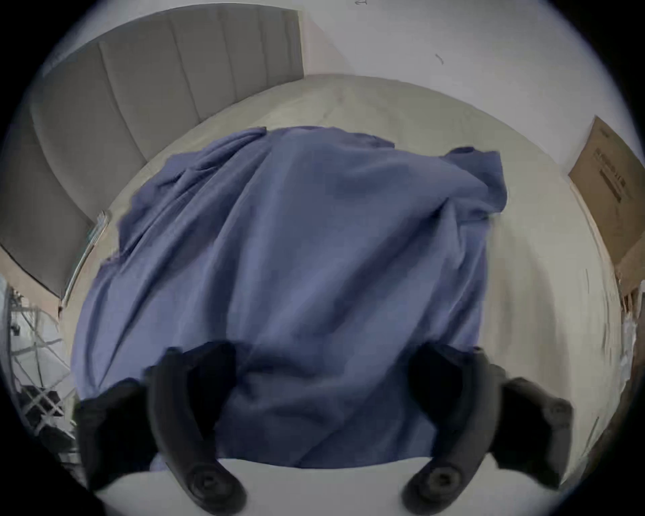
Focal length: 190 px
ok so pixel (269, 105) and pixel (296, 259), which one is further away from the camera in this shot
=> pixel (269, 105)
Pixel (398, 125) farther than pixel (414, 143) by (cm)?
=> 2.8 centimetres
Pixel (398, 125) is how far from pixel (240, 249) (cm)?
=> 26.3 centimetres
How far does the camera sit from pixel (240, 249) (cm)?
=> 10.6 centimetres
